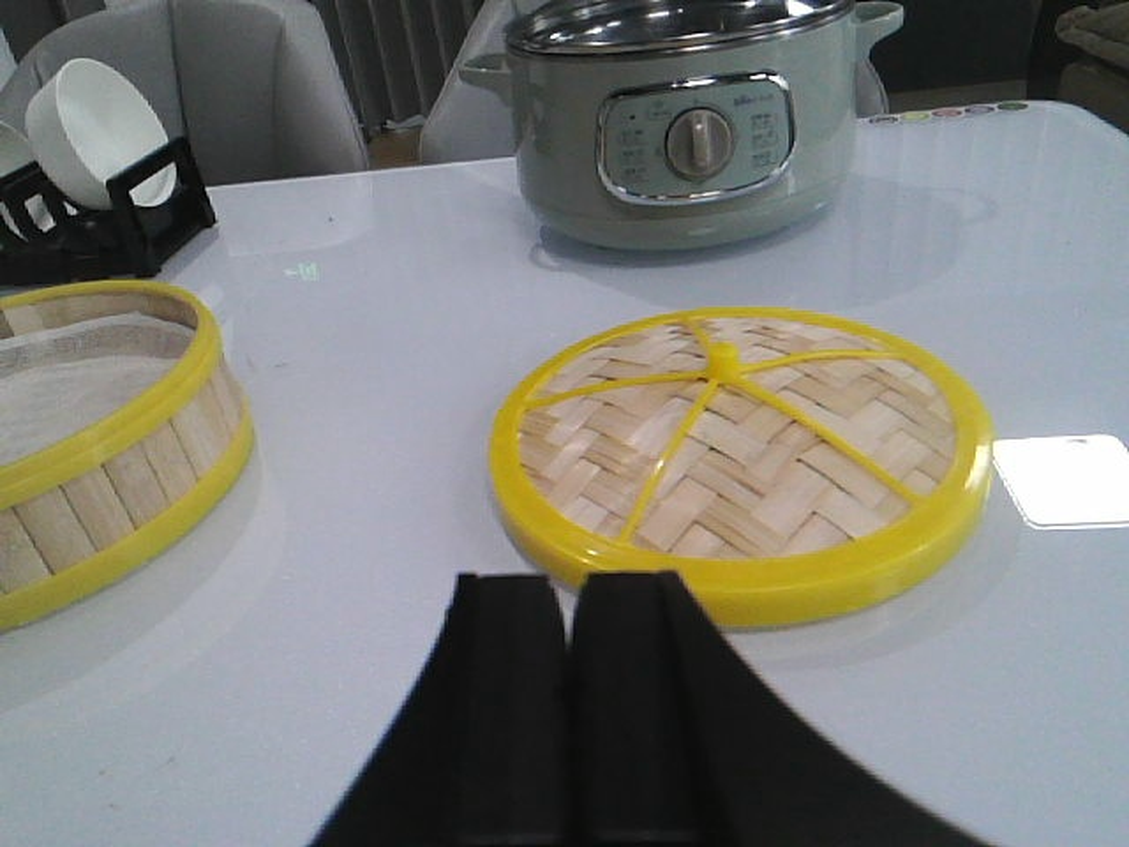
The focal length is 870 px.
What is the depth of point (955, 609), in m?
0.311
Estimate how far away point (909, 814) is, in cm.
6.5
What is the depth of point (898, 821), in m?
0.064
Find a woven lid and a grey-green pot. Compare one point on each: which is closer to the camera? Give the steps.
Woven lid: at (741, 459), depth ≈ 34.3 cm
Grey-green pot: at (680, 124), depth ≈ 51.7 cm
Depths: 34.3 < 51.7
Answer: woven lid
